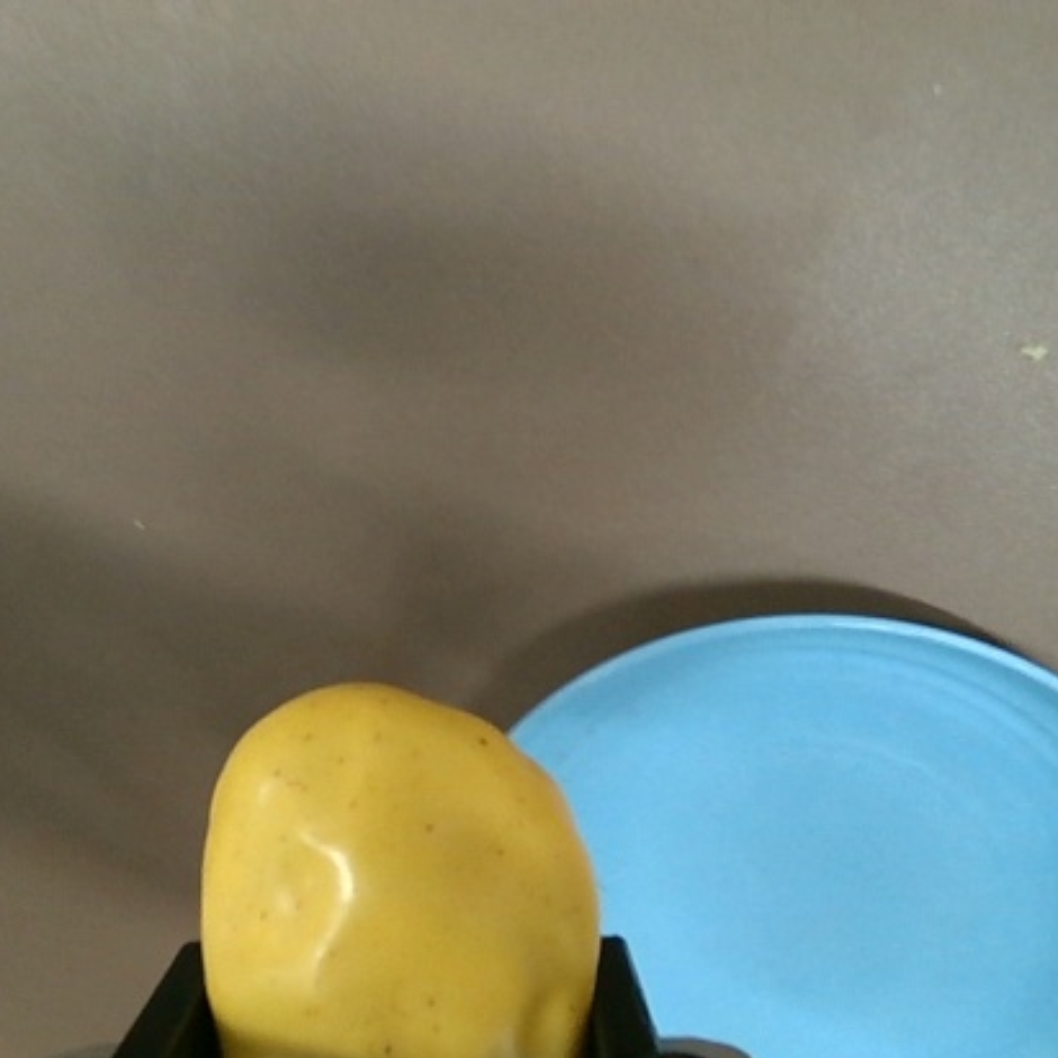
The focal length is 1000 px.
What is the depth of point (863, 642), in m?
0.230
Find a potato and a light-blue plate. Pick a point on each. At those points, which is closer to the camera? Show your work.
Potato: at (405, 958), depth ~ 11.5 cm
Light-blue plate: at (925, 876), depth ~ 25.0 cm
Compare the depths: 11.5 < 25.0
Answer: potato
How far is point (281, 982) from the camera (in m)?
0.117
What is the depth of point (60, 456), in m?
0.281
